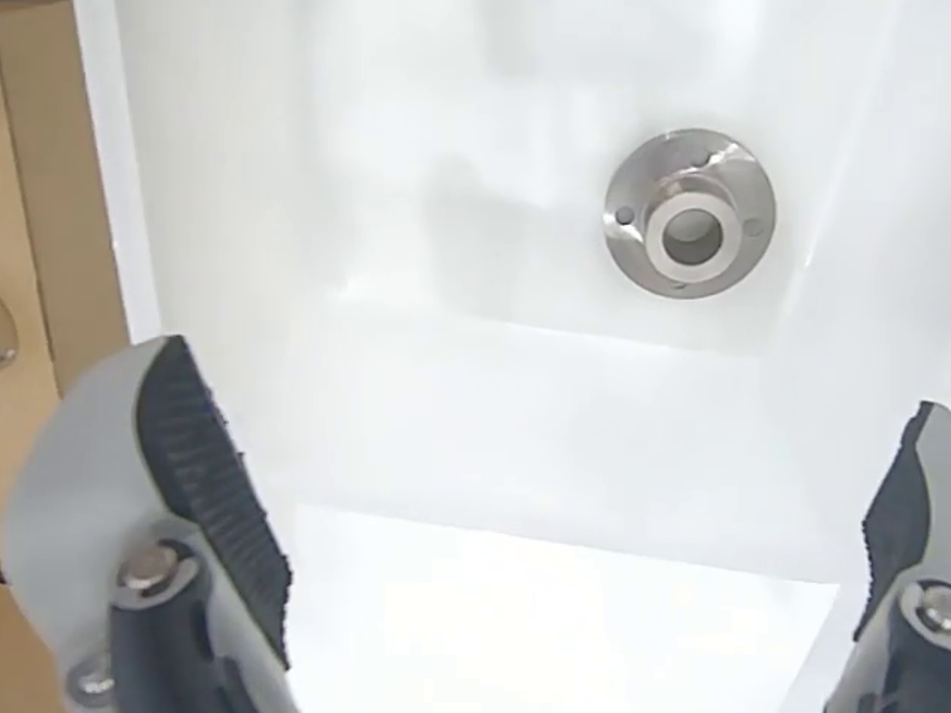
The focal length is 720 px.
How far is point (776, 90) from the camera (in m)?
0.22
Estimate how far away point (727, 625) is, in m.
0.35
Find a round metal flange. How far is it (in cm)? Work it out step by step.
Pixel: (692, 204)
Opposite edges: (627, 275), (749, 154)
Apparent size = √((749 - 627)² + (275 - 154)²) = 172 px
True size ≈ 5.5 cm
Depth = focal length · true size / apparent size = 720 · 5.5 / 172 = 23.0 cm
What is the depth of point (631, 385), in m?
0.28
